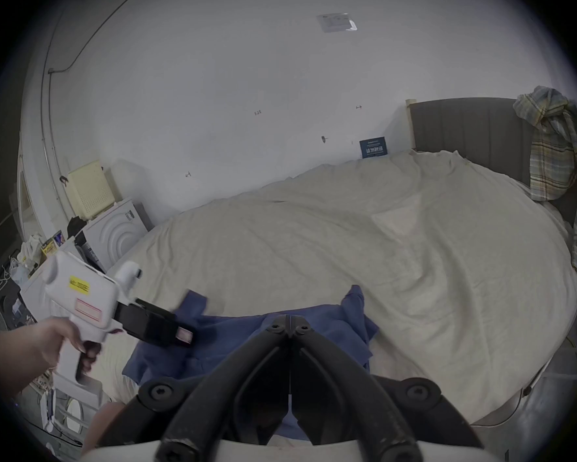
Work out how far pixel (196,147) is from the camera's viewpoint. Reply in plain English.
Around 1.108 meters.
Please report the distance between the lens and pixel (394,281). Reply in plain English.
Close to 0.261 meters.
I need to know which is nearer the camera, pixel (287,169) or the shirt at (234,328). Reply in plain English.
That's the shirt at (234,328).
